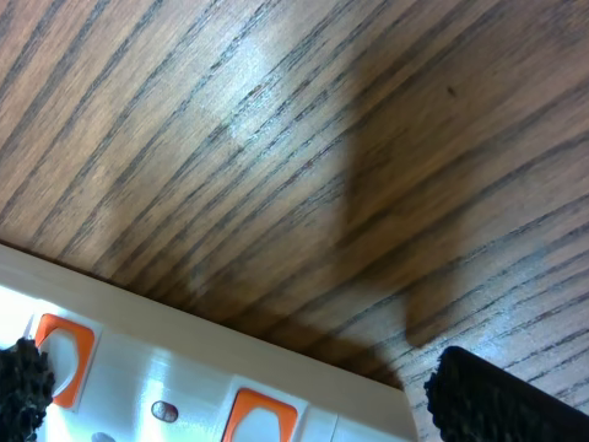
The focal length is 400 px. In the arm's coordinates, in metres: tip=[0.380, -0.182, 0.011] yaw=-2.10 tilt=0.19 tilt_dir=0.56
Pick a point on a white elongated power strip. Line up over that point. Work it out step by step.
White elongated power strip: pixel (166, 376)
Where the gripper would land: (246, 358)
Error right in the image ≈ -0.019 m
Error up in the image ≈ -0.003 m
Image right, in the arm's axes = (cos(yaw), sin(yaw)) = (cos(-2.10), sin(-2.10)) = (-0.505, -0.863)
Image up, in the arm's axes = (-sin(yaw), cos(yaw)) = (0.863, -0.505)
Move = error right * image right + error up * image up = -0.019 * (-0.505, -0.863) + (-0.003) * (0.863, -0.505) = (0.007, 0.018) m
Target = tip + move = (0.380, -0.182) + (0.007, 0.018) = (0.387, -0.164) m
Distance to move = sqrt(0.007^2 + 0.018^2) = 0.019 m
Lined up already (within 0.02 m)? 0.019 < 0.02, so yes
